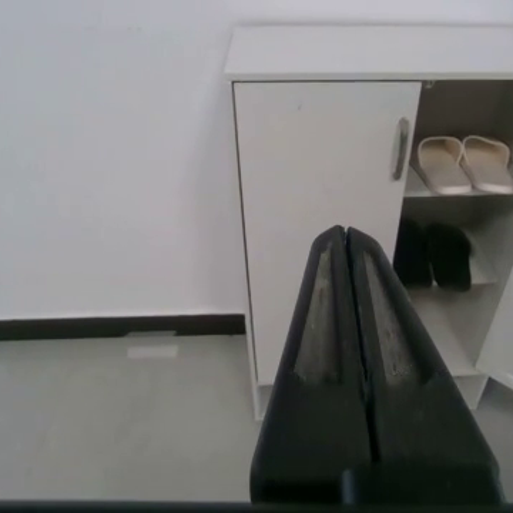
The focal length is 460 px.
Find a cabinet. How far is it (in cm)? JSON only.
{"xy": [408, 57], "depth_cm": 54.8}
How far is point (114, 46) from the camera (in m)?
0.665
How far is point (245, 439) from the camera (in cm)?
84.6
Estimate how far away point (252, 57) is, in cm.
53.9
